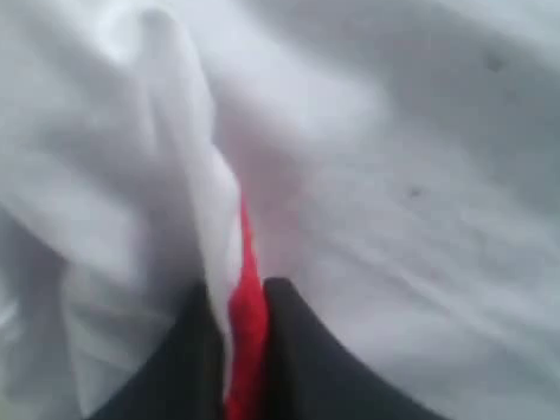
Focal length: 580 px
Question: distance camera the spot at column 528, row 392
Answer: about 0.150 m

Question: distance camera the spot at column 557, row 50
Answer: about 0.136 m

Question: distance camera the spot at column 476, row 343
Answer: about 0.149 m

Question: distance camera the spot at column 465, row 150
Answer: about 0.143 m

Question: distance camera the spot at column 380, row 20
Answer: about 0.139 m

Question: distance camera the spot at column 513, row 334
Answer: about 0.148 m

